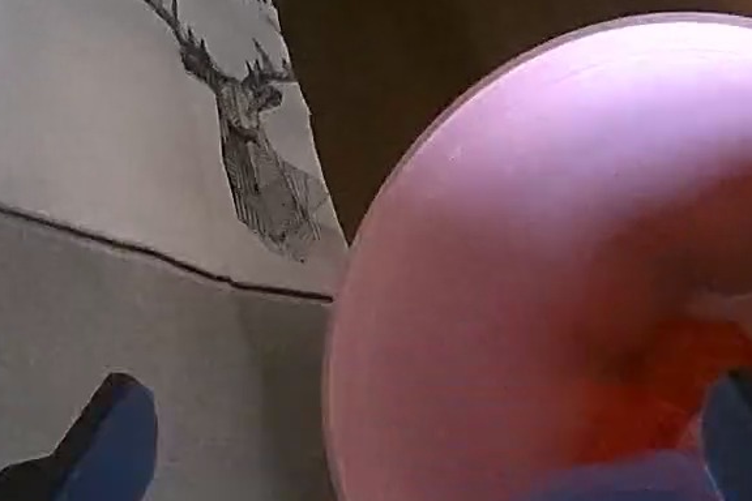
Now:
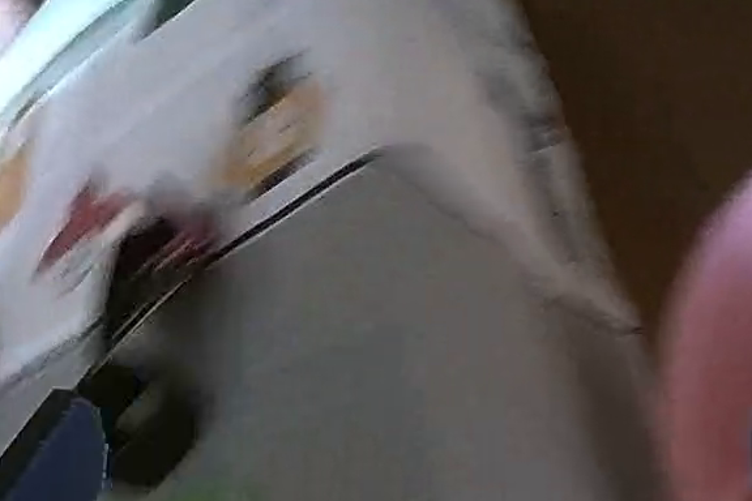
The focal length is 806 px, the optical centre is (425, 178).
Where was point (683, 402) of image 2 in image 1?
[343, 414]
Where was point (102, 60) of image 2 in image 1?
out of view
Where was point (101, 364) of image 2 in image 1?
out of view
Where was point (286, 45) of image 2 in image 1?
out of view
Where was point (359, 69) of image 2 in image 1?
out of view
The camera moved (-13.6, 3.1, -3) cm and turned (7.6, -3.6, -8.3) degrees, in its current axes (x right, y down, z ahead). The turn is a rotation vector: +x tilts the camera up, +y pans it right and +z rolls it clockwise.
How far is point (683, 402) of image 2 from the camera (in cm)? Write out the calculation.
Same point in image 1: (343, 414)
Lens distortion: too large to triangulate
Depth: about 31.4 cm
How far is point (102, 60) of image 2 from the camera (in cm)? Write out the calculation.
Same point in image 1: out of view, so can't triangulate
Depth: about 48.4 cm
